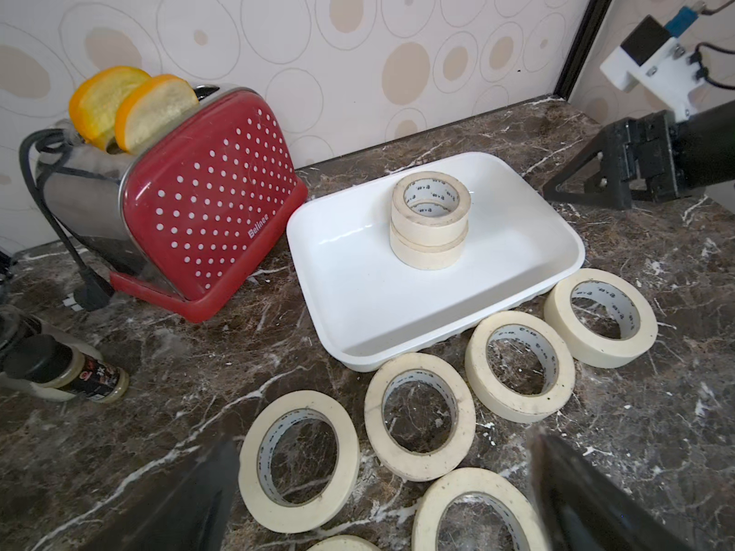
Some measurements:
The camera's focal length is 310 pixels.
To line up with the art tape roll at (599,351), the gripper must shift right.
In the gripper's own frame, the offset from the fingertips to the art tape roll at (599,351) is 0.248 meters to the right, 0.145 meters down and 0.217 meters forward.
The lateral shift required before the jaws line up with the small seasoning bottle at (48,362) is 0.318 meters to the left.
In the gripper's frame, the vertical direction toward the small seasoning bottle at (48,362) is down.
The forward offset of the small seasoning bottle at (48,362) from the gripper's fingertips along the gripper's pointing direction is 0.164 meters.
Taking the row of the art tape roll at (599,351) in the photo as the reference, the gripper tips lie below it.
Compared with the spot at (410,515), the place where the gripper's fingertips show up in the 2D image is higher.
